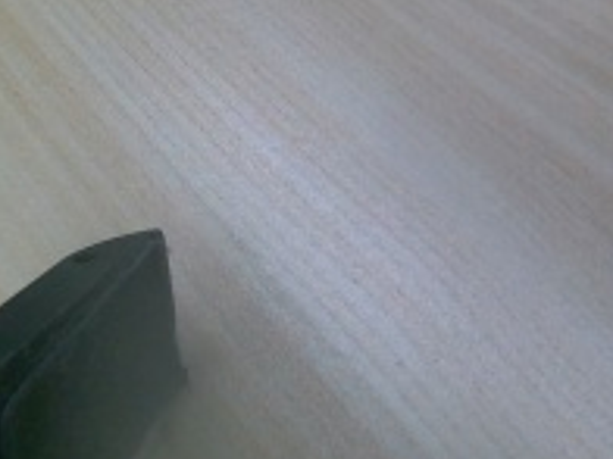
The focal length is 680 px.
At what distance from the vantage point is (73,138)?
0.124 m

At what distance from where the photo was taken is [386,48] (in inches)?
4.80

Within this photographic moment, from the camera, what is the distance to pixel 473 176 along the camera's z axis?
10.8cm

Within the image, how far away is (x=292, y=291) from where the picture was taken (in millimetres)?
105

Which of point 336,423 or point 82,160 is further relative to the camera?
point 82,160

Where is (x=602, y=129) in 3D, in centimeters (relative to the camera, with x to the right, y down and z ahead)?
(4.9, -1.7, 10.7)

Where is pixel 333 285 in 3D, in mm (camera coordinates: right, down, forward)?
(4, 9, 104)

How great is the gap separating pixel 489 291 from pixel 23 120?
86 millimetres

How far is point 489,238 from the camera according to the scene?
103mm

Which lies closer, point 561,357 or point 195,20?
point 561,357

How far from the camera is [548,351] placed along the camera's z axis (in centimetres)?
9.4

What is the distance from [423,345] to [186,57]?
69 millimetres

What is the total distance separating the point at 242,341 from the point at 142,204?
0.097ft

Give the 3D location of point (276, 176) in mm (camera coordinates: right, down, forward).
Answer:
(-4, -9, 114)

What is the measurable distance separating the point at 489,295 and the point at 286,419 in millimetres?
34

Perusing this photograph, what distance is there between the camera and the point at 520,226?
0.103 meters

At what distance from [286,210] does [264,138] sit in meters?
0.015

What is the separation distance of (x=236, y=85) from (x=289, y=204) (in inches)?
1.04

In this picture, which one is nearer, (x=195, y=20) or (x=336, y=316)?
(x=336, y=316)

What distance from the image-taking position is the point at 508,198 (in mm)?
105

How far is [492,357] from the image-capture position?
9.5 cm
